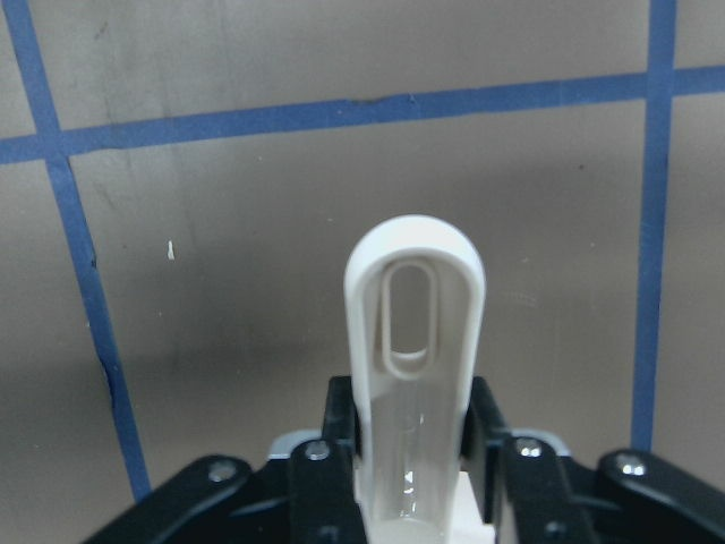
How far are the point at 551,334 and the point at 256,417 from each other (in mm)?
138

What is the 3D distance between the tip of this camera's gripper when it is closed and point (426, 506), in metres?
0.038

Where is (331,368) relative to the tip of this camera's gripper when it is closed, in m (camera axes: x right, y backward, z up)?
(-0.029, -0.078, -0.005)

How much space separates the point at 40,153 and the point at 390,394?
175 millimetres

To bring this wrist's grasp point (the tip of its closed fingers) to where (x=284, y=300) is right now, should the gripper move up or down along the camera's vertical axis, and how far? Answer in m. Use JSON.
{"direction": "up", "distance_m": 0.026}

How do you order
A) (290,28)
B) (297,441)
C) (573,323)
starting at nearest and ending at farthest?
1. (297,441)
2. (290,28)
3. (573,323)

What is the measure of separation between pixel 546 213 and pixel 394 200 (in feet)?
0.203

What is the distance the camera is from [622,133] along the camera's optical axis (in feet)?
0.676

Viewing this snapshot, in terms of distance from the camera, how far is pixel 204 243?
22.3 cm

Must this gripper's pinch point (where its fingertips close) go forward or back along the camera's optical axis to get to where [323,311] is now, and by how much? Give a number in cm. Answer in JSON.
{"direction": "forward", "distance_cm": 7.1}

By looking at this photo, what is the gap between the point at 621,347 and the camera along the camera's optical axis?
231 millimetres

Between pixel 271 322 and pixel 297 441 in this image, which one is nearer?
pixel 297 441

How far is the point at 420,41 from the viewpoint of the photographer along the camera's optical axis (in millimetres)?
199

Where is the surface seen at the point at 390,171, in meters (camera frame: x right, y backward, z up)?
(0.008, -0.213, 0.040)

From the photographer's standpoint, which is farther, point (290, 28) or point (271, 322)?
point (271, 322)

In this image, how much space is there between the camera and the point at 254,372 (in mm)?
239

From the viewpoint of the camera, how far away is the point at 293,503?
86mm

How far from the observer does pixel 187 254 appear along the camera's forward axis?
224 millimetres

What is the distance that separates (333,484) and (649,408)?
19.7 centimetres

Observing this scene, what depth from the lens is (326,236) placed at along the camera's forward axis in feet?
0.723

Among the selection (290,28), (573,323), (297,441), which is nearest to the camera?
(297,441)

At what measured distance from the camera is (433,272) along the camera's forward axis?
12.7 cm

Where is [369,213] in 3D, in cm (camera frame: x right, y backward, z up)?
(-0.1, -21.7, 2.4)

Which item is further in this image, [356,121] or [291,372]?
[291,372]

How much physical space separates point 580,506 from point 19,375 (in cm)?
25.2

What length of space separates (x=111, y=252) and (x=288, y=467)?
0.160 meters

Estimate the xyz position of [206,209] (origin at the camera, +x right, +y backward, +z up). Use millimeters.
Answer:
(-68, -219, 26)
